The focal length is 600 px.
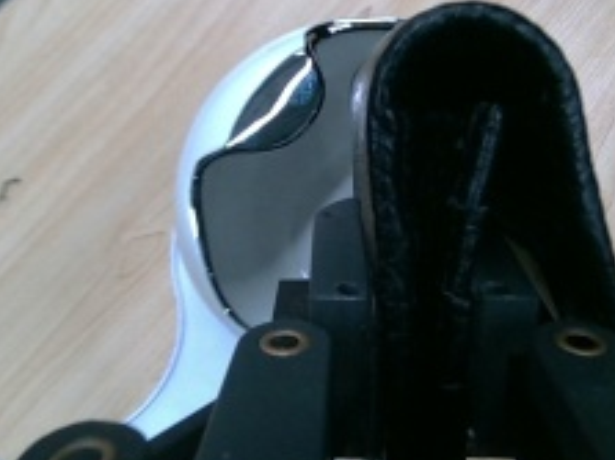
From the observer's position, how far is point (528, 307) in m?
0.076

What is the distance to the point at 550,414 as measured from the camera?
0.066 m

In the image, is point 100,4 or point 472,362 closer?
point 472,362

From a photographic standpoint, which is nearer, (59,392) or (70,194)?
(59,392)

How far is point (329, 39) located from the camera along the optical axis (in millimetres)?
206

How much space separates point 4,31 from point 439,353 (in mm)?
376

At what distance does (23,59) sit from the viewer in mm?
360

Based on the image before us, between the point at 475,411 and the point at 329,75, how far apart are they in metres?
0.153

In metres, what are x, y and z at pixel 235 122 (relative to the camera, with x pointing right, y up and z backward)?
(-0.023, 0.035, -0.196)

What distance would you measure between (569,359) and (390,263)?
1.00 inches

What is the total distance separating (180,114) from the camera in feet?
1.096

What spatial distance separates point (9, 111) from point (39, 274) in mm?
102

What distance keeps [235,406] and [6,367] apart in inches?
11.27

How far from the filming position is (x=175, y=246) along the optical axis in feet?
1.017

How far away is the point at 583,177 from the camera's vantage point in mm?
84

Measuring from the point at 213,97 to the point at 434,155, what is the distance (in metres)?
0.135

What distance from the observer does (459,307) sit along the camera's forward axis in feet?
0.262

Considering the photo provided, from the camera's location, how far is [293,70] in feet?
0.643

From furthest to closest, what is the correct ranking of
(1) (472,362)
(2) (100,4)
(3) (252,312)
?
(2) (100,4)
(3) (252,312)
(1) (472,362)

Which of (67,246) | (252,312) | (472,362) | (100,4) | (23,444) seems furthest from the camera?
(100,4)

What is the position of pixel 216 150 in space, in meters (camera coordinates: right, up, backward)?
(-0.029, 0.026, -0.195)

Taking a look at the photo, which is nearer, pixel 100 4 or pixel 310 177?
pixel 310 177

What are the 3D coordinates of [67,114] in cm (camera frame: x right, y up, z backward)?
(-13.6, 6.6, -34.5)
